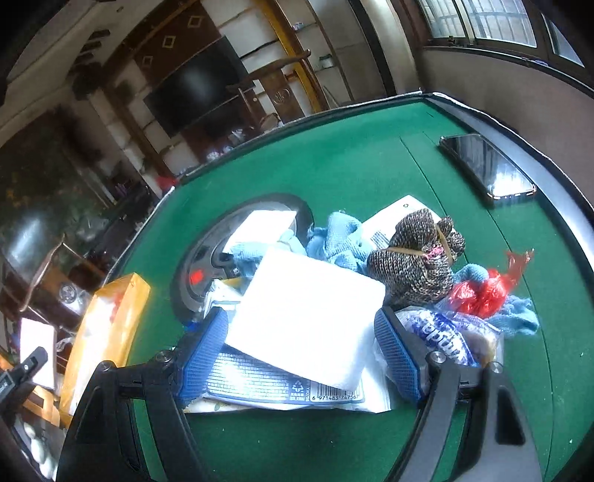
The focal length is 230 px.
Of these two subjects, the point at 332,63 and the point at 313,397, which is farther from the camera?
the point at 332,63

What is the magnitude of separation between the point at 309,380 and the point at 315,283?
5.7 centimetres

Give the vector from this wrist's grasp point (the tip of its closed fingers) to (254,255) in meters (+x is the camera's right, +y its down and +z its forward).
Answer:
(-0.034, -0.033, 0.038)

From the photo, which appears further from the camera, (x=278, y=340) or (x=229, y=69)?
(x=229, y=69)

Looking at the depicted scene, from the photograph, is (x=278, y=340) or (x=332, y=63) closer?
(x=278, y=340)

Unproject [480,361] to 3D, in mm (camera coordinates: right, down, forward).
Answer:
(96, 59, 81)

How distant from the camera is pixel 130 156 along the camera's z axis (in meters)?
2.364

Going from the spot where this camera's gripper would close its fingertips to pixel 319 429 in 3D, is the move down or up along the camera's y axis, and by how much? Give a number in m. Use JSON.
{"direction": "down", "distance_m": 0.086}

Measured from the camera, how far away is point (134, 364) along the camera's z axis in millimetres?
230

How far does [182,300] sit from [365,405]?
0.258 metres

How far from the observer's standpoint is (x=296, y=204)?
309 mm

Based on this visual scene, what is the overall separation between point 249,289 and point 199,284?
180 millimetres

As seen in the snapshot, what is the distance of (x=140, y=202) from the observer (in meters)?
1.681

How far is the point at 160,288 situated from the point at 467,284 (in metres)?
0.392

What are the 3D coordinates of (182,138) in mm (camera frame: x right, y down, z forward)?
(-1448, -1391, 2326)

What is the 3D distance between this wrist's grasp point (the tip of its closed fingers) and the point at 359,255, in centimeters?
6.6

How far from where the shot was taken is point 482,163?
198mm

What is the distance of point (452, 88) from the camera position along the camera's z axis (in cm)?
102.4

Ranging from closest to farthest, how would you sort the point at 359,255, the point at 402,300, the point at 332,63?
the point at 402,300, the point at 359,255, the point at 332,63

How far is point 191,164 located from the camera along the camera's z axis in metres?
2.620

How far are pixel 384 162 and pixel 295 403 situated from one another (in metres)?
0.310

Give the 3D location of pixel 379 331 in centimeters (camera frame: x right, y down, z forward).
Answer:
(4.0, 4.0, 10.3)

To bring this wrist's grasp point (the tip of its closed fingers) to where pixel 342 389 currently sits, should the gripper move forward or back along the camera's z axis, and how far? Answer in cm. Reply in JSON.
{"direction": "back", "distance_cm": 2.7}

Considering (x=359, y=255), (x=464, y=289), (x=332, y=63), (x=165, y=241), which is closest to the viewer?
(x=464, y=289)

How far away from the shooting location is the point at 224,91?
183.2 centimetres

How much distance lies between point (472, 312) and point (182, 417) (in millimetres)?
142

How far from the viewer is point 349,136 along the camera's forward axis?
1.312ft
